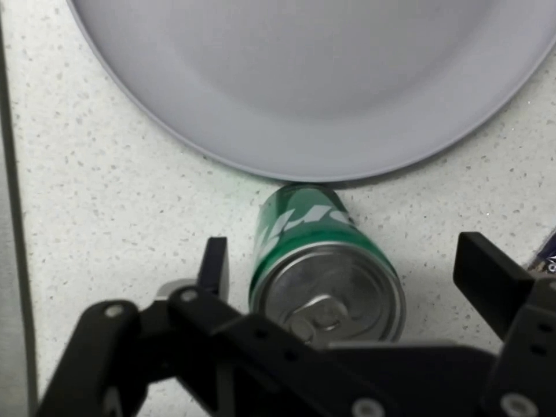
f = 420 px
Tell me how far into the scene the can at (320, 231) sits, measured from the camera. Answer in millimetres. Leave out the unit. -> 162
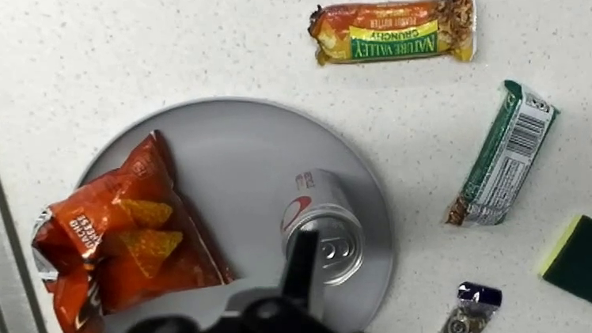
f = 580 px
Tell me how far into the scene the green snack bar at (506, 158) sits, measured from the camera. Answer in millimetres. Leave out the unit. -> 469
